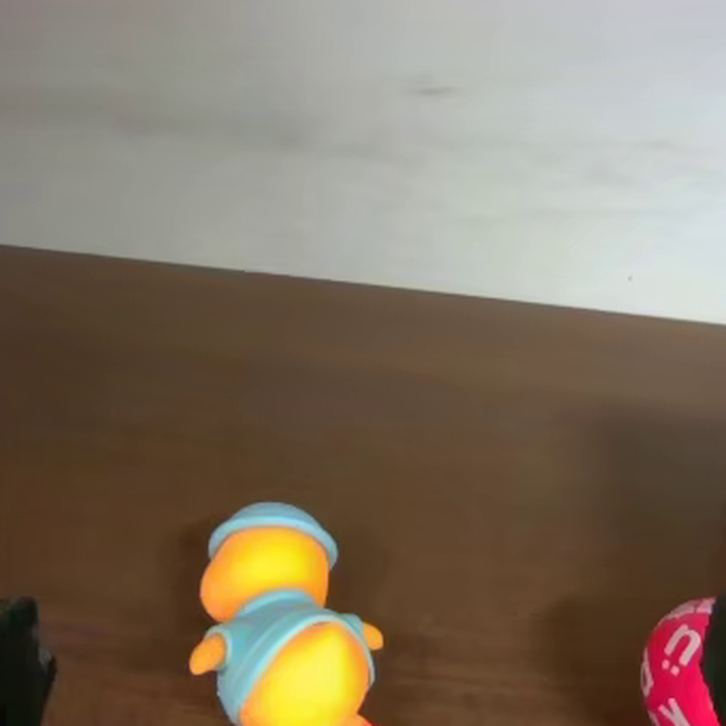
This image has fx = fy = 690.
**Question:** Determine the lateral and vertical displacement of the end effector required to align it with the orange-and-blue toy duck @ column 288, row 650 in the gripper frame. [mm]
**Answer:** left: 33 mm / down: 118 mm

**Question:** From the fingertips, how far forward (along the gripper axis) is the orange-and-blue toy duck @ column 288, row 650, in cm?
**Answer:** 10.5 cm

